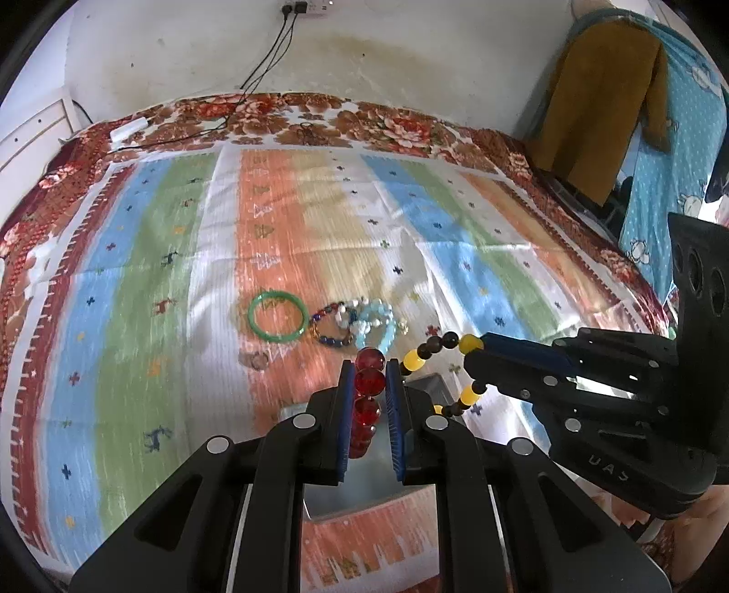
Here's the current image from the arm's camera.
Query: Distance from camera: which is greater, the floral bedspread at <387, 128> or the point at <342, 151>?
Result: The floral bedspread at <387, 128>.
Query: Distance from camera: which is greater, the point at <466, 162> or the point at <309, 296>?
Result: The point at <466, 162>.
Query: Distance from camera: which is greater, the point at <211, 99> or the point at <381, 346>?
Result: The point at <211, 99>.
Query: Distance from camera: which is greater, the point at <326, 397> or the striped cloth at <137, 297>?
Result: The striped cloth at <137, 297>.
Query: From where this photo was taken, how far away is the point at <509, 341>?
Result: About 13.6 cm.
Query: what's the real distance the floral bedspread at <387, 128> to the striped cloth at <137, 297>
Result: About 90.2 cm.
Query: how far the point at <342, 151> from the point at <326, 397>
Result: About 74.5 cm.
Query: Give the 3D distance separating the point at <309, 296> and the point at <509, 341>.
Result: About 26.5 cm.
